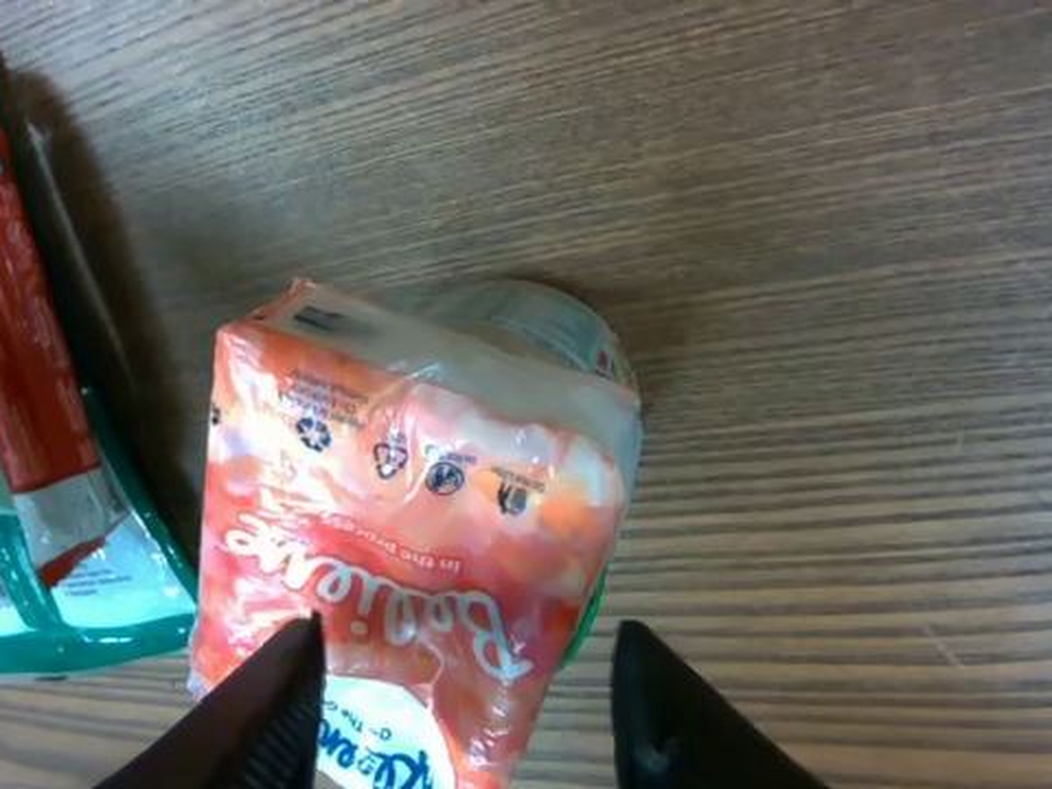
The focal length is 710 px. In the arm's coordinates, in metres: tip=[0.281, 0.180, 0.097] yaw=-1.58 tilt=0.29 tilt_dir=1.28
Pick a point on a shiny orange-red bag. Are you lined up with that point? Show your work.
Shiny orange-red bag: pixel (408, 527)
Where the gripper would land: (465, 654)
Gap right in the picture ≈ -0.006 m
Gap up in the picture ≈ 0.021 m
Picture right, in the arm's axes = (cos(yaw), sin(yaw)) = (cos(-1.58), sin(-1.58)) = (-0.009, -1.000)
Picture up, in the arm's axes = (-sin(yaw), cos(yaw)) = (1.000, -0.009)
Move = gap right × picture right + gap up × picture up = -0.006 × (-0.009, -1.000) + 0.021 × (1.000, -0.009) = (0.021, 0.006) m
Goal = tip + move = (0.281, 0.180) + (0.021, 0.006) = (0.302, 0.186) m
Distance to move = √(0.021² + 0.006²) = 0.022 m
Lined up (within 0.02 m)? 0.022 ≥ 0.02, so no
